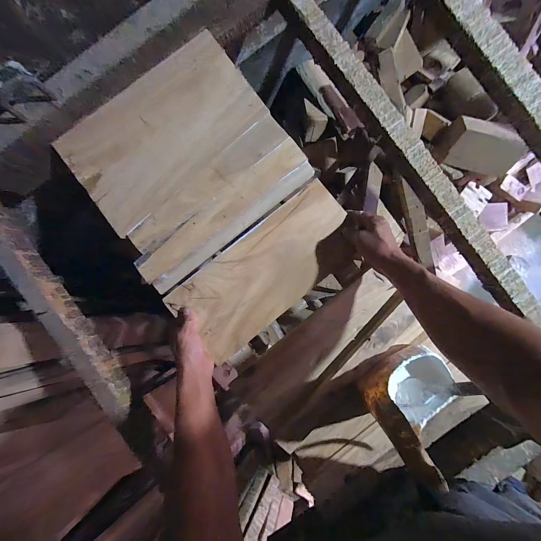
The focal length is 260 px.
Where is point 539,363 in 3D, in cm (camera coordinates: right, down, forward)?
(27.1, 9.4, 25.9)

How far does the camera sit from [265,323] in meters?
0.513

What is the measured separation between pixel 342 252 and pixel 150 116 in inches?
18.98

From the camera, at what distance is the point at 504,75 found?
0.524 metres

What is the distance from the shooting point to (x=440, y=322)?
35.8 centimetres

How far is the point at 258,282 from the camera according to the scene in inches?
20.04

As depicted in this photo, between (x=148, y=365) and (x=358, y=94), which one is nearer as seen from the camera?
(x=358, y=94)

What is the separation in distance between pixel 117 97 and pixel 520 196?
5.107ft

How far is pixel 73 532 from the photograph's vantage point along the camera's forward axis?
27.69 inches

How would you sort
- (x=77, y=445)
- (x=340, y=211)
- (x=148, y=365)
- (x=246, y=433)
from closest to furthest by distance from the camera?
(x=340, y=211)
(x=77, y=445)
(x=148, y=365)
(x=246, y=433)

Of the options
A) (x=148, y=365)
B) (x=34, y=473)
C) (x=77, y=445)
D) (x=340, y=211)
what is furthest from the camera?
(x=148, y=365)

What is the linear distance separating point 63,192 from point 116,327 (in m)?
0.501

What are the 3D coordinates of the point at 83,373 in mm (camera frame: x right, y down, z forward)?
(-353, 195, 484)

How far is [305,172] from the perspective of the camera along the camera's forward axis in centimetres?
51.4

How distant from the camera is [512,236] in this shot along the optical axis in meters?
1.255

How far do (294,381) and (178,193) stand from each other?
0.450 m

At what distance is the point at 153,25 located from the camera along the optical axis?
46.7cm

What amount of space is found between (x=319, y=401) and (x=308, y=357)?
0.086m

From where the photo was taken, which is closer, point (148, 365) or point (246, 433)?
point (148, 365)

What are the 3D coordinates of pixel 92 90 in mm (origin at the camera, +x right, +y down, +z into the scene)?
(-339, -342, 488)

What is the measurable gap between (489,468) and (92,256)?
1.161 meters

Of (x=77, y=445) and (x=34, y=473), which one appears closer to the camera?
(x=34, y=473)

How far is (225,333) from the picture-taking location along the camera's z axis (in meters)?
0.508
